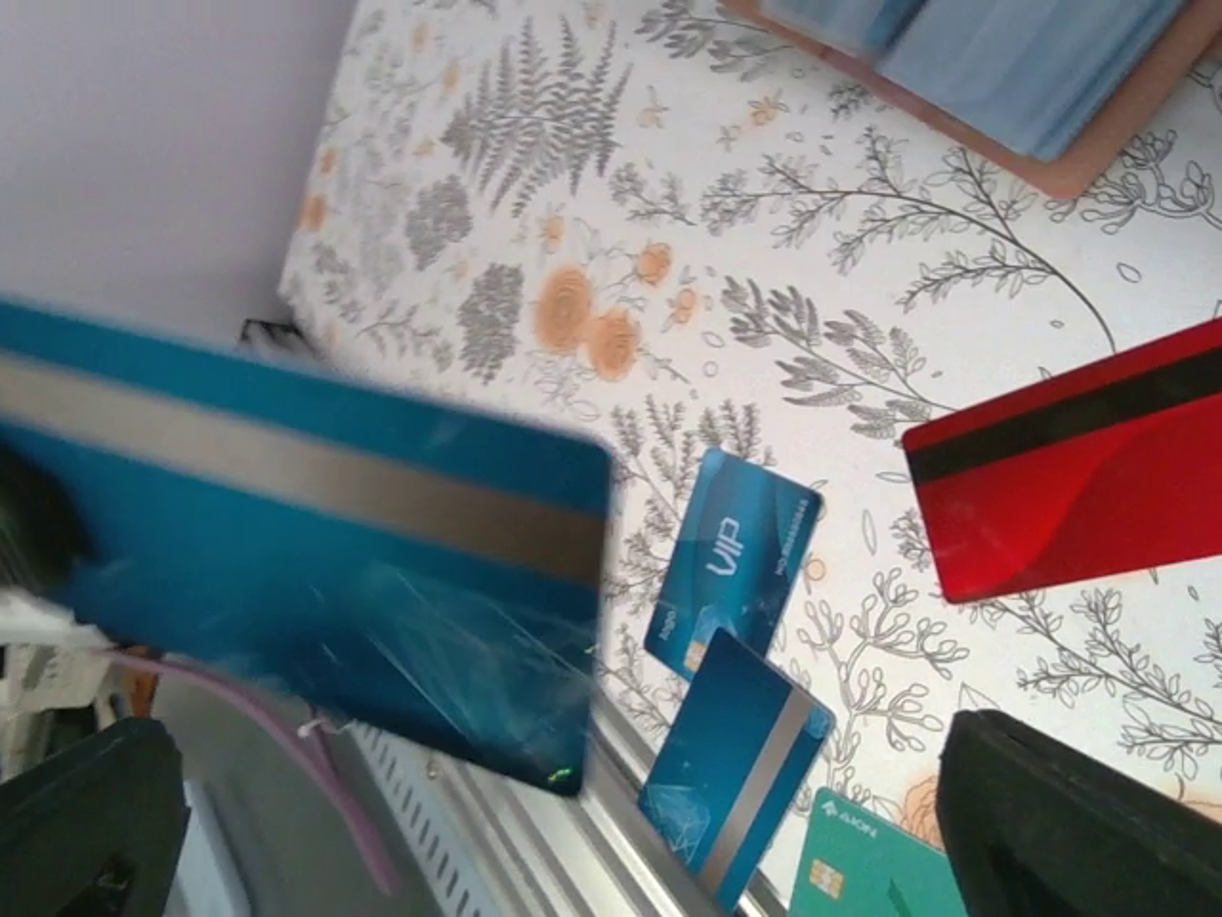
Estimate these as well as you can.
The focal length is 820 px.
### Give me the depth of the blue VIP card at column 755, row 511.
~0.291 m

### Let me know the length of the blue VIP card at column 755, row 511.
~0.070 m

